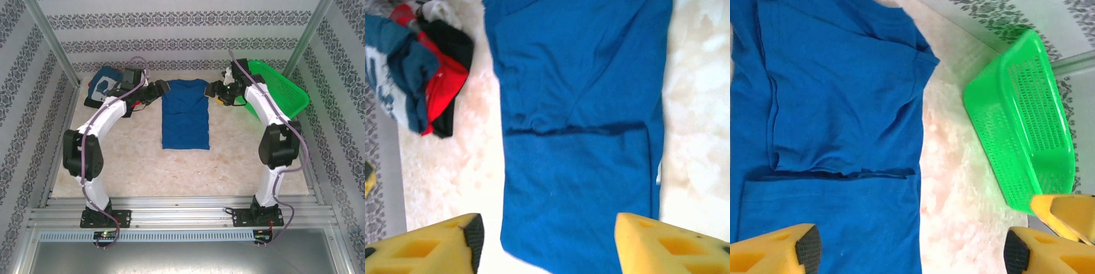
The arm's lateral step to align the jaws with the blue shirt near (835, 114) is 8.5 centimeters to the left.
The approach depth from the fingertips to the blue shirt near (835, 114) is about 20.6 centimeters.
